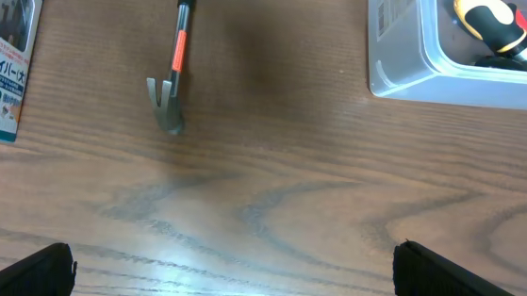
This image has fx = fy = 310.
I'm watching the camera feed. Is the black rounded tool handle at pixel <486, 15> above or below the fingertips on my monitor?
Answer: above
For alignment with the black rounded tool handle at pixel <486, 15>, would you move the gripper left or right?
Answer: right
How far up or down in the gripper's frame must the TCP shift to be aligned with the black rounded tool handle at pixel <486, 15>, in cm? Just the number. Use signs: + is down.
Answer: -6.1
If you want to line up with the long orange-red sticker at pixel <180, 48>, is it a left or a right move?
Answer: left
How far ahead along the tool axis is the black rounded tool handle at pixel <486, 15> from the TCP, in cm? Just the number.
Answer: 21.4
